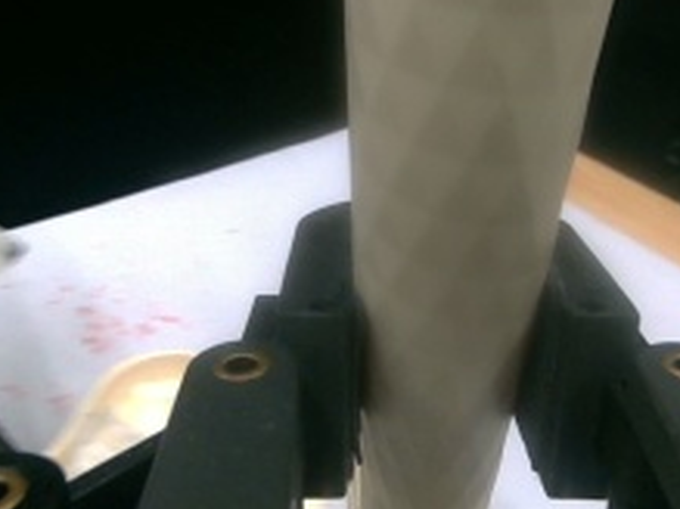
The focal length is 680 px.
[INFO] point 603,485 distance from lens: 3 inches
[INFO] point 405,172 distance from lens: 3 inches
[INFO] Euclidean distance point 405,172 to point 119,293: 13 inches
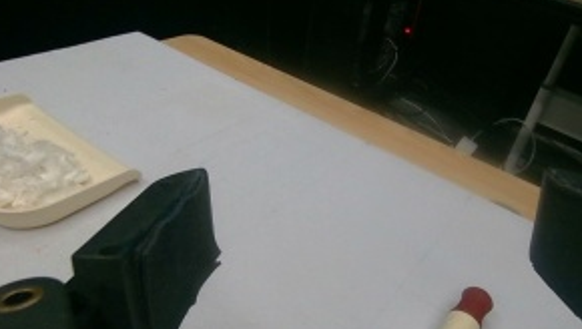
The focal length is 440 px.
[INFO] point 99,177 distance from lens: 15 inches
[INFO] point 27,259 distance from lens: 12 inches
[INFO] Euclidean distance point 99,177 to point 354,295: 9 inches
